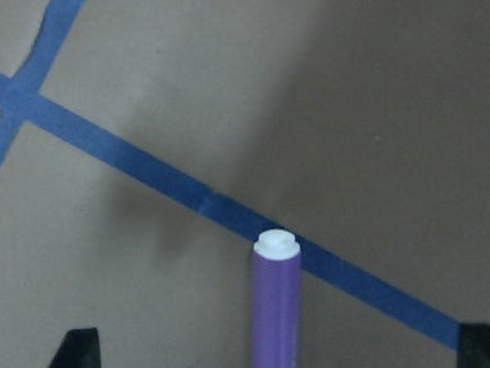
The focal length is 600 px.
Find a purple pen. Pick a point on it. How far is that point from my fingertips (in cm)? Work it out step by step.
Where the fingertips would meet: pixel (275, 341), depth: about 16.0 cm
Purple pen: pixel (278, 258), depth: about 19.3 cm
Forward = object depth - fingertip depth = 19.3 - 16.0 = 3.3 cm
Right of the fingertips: about 0.4 cm
Down from the fingertips: about -1.5 cm
Straight-line distance = sqrt(forward^2 + right^2 + down^2) = sqrt(3.3^2 + 0.4^2 + (-1.5)^2) = 3.6 cm
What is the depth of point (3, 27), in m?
0.195
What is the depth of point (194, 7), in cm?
19.3
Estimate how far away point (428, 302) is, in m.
0.208
